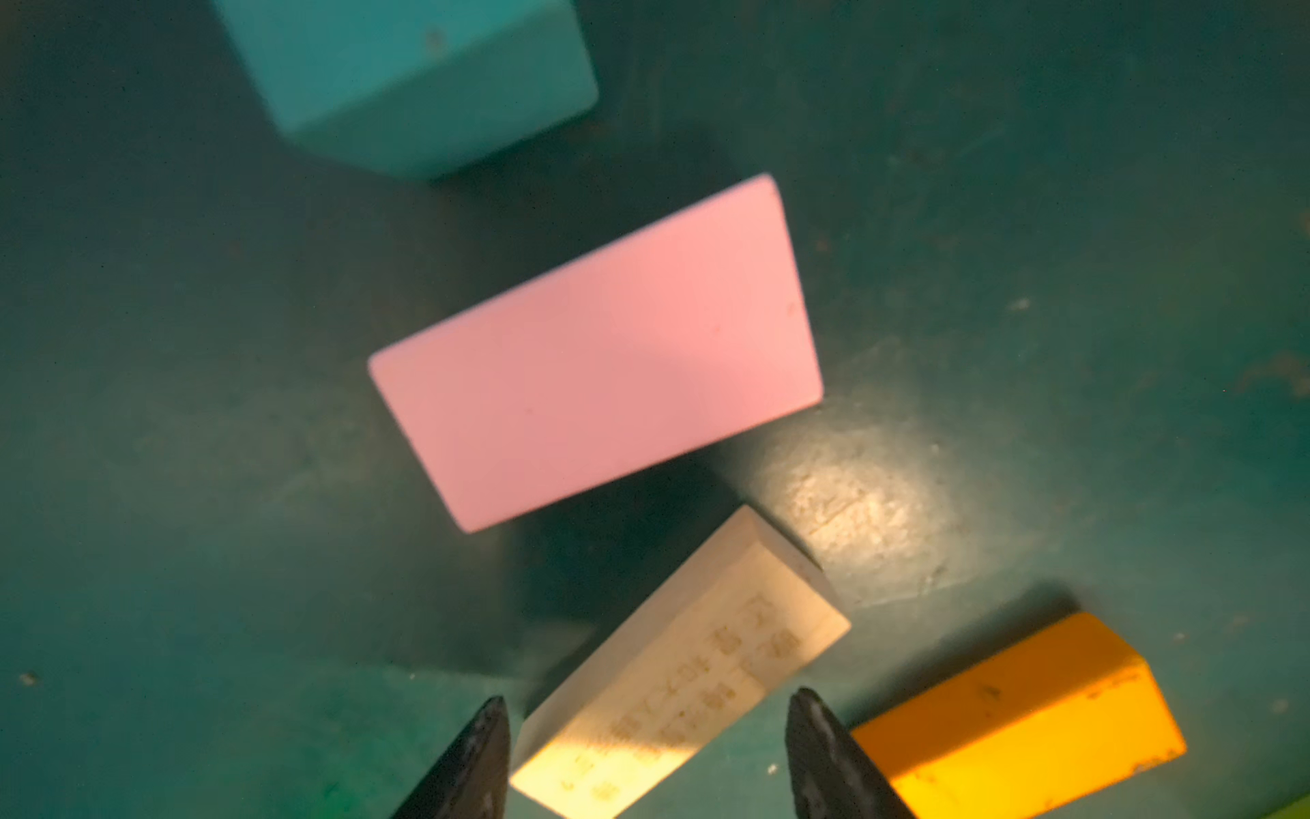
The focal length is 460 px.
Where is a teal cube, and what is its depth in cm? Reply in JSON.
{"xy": [398, 87], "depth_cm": 4.1}
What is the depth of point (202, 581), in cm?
9.5
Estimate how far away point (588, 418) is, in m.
0.067
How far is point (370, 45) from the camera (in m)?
0.040
